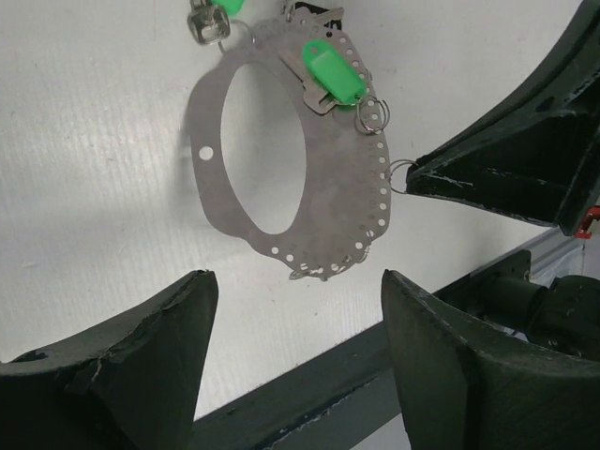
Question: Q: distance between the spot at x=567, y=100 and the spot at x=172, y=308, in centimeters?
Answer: 18 centimeters

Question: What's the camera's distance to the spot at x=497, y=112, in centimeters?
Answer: 20 centimeters

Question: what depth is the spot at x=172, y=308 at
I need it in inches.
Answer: 4 inches

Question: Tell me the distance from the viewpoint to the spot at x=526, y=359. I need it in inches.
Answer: 3 inches

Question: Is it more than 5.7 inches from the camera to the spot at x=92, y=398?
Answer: no

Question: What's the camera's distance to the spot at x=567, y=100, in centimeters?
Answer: 18 centimeters

